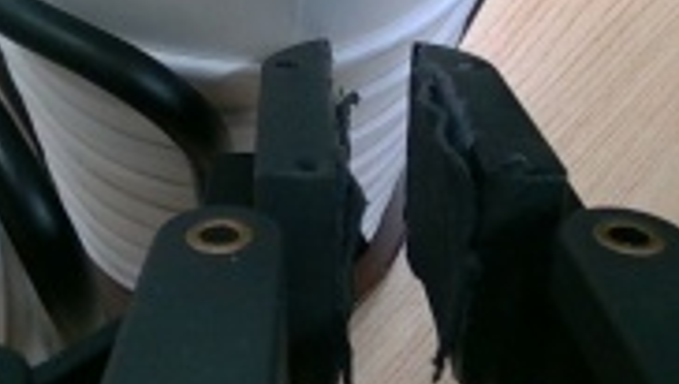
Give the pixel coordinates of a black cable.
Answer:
(42, 39)

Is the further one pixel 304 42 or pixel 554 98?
pixel 554 98

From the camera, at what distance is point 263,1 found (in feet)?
0.29

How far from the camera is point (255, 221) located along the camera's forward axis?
0.07 metres

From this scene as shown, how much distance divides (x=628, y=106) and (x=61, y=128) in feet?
0.63

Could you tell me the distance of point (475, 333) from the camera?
8.6cm

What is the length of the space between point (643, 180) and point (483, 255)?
18.5 cm

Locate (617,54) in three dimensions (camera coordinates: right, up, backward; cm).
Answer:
(9.2, 4.6, -27.0)

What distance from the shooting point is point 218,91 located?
96mm

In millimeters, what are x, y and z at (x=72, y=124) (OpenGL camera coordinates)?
(-40, 10, -118)

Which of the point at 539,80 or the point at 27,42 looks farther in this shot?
the point at 539,80

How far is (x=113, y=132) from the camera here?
0.361 ft

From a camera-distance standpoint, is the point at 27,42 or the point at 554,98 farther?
the point at 554,98

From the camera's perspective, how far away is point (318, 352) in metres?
0.08

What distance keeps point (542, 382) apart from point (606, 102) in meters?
0.19

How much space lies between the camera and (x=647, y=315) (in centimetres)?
6.6

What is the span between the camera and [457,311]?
87 mm

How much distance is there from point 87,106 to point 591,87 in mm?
196
